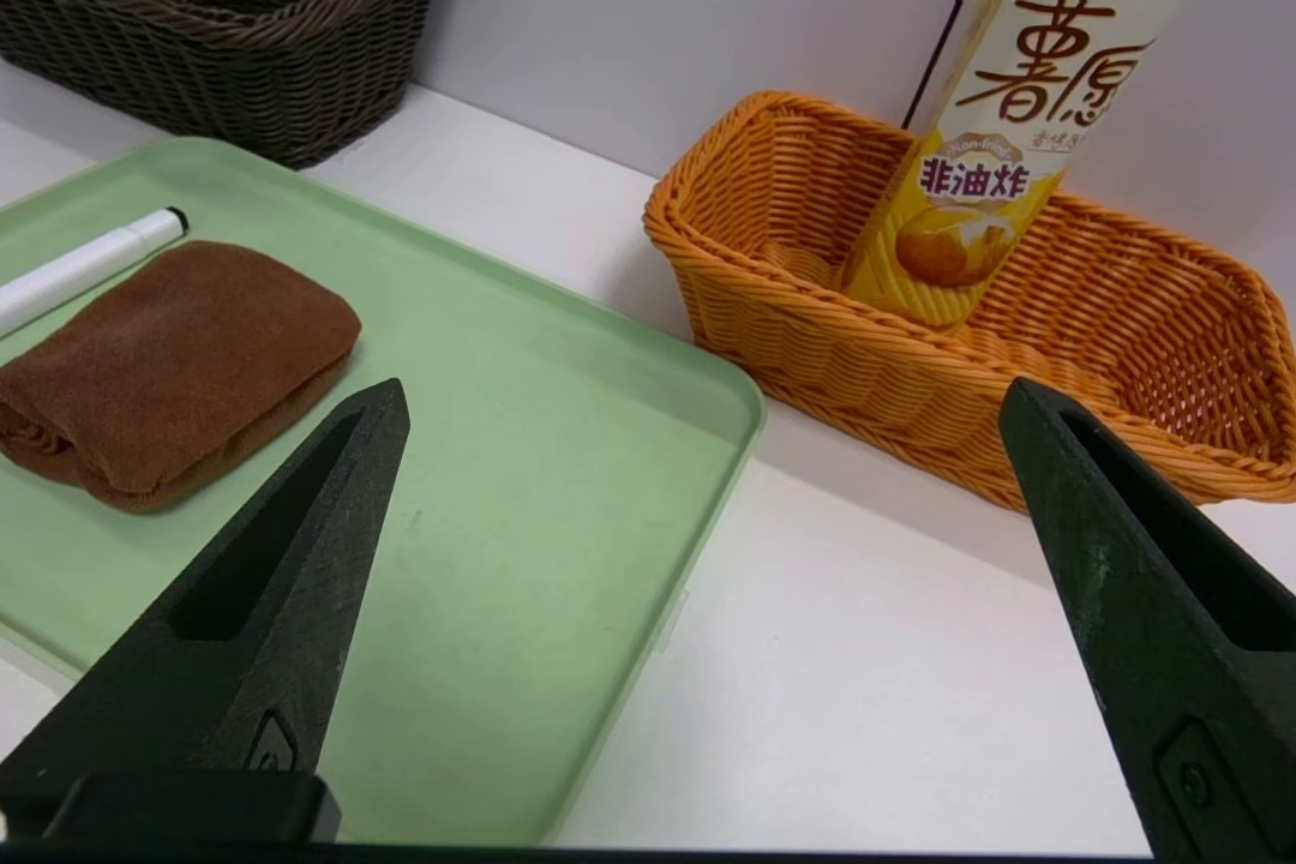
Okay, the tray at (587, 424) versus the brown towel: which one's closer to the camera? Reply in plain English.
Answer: The brown towel is nearer.
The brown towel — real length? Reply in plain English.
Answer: My estimate is 12.6 cm.
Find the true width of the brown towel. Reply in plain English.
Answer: roughly 8.5 cm
